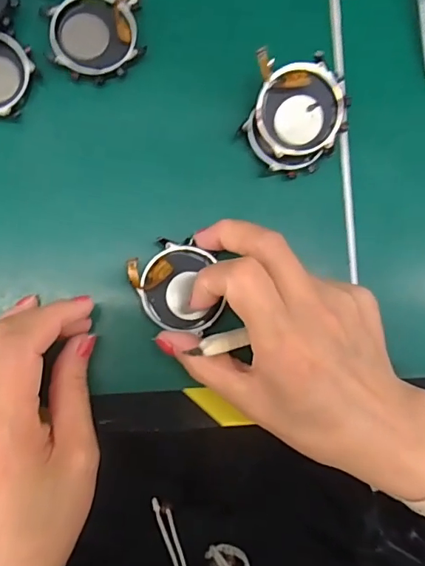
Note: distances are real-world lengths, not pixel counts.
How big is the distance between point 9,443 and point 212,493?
0.259 m

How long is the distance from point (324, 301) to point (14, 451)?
14.1cm

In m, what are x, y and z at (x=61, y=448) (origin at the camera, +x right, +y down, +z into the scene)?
(-0.064, 0.070, 0.205)

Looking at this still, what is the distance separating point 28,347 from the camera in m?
0.189

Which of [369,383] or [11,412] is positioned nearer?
[11,412]

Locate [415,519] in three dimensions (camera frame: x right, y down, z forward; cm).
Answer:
(9.9, 11.6, 24.9)

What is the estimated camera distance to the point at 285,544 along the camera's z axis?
1.230ft

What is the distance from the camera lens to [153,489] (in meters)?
0.403

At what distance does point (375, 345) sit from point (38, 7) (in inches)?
9.55

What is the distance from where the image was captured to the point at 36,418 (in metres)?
0.192

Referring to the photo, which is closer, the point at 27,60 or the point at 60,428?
the point at 60,428

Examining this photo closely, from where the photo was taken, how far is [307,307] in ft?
0.701

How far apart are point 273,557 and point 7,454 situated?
27.0 centimetres

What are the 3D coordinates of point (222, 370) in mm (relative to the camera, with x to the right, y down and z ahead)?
(4, 42, 234)

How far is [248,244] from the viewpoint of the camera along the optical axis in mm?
229

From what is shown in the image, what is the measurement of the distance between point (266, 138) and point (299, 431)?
14.9 centimetres

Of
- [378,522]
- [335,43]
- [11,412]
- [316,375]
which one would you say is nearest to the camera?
[11,412]

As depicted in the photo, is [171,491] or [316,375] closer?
[316,375]

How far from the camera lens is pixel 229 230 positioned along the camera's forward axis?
0.238 meters

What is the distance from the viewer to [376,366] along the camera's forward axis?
0.756 ft

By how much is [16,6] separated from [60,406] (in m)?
0.204

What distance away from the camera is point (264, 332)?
8.05 inches

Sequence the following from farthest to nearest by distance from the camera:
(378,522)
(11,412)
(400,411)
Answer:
(378,522) → (400,411) → (11,412)
